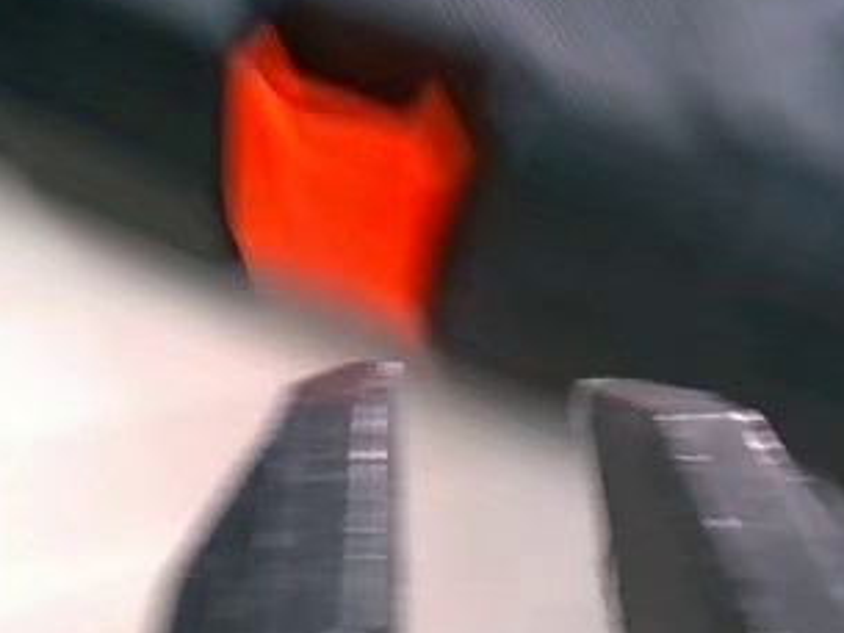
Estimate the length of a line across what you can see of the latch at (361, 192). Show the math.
Real span: about 3.4 cm
Edges: (221, 145), (452, 223)
Span in the image = sqrt((452 - 221)^2 + (223 - 145)^2) = 244 px
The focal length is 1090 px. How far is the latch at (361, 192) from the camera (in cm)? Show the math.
Distance = focal length * real span / span in the image = 1090 * 3.4 / 244 = 15.2 cm
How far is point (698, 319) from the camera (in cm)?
13.3
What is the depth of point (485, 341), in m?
0.150
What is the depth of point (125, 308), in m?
0.181
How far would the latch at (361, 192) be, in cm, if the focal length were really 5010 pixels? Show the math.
Distance = focal length * real span / span in the image = 5010 * 3.4 / 244 = 69.8 cm
